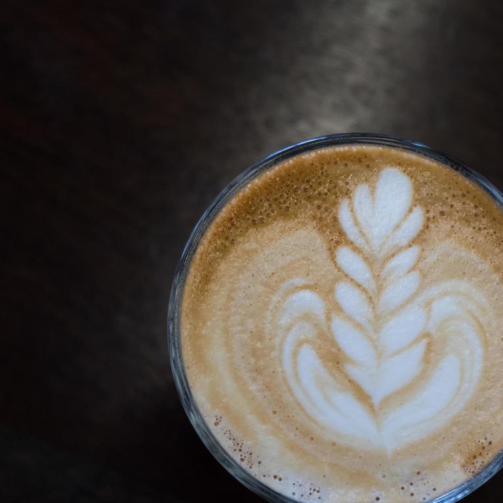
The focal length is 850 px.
Input: For this image, is the glass cup less than 40 cm away from the camera? Reply YES or NO.
Output: YES.
Input: distance from camera to the latte in centimeters? Reply in plain English.
Output: 18.6 cm or so.
Input: Estimate the real-world distance between the spot at pixel [15, 453] and the latte seen at [363, 330]. [centimeters] Reply in plain English.
Output: Roughly 9.6 cm in a straight line.
